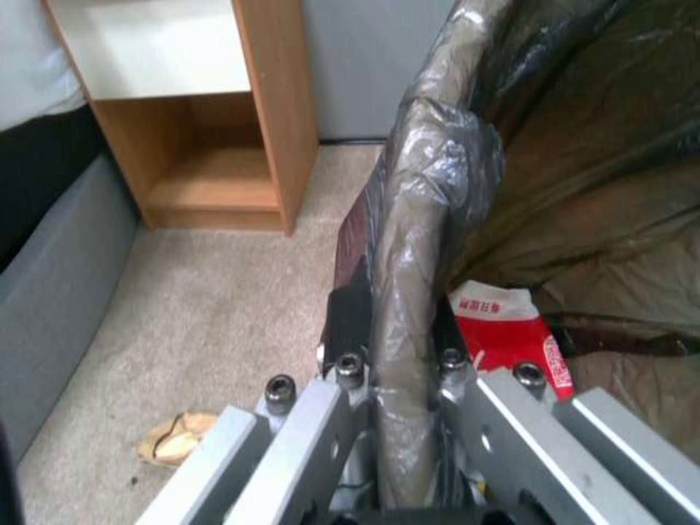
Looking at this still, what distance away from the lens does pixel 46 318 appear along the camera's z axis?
68.1cm

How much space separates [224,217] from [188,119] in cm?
32.9

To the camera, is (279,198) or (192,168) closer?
(279,198)

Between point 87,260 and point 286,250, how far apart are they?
0.431 metres

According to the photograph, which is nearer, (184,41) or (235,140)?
(184,41)

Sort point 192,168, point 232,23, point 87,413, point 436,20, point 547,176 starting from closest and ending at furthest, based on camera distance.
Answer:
1. point 547,176
2. point 232,23
3. point 87,413
4. point 436,20
5. point 192,168

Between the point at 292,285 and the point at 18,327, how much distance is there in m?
0.496

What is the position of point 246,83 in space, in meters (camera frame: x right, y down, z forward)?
(-0.192, -0.260, 0.669)

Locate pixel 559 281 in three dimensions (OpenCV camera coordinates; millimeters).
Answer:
(161, 8, 273)

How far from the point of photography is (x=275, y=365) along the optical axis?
0.705 meters

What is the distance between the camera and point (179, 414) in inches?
25.64

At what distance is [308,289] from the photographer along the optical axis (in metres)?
0.803

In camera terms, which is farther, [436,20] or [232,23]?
[436,20]

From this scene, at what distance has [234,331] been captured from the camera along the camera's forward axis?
0.765m

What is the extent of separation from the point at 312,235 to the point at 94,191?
0.494 metres

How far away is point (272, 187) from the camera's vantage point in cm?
91.2

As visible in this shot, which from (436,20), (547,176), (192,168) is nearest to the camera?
(547,176)

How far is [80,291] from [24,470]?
26.4cm

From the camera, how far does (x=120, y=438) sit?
2.172 feet

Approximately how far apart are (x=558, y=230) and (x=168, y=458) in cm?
59.2

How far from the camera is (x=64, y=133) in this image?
0.738 m

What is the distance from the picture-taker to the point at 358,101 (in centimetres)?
101.0

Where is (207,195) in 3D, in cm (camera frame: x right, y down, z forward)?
(-36.6, -14.0, 92.3)
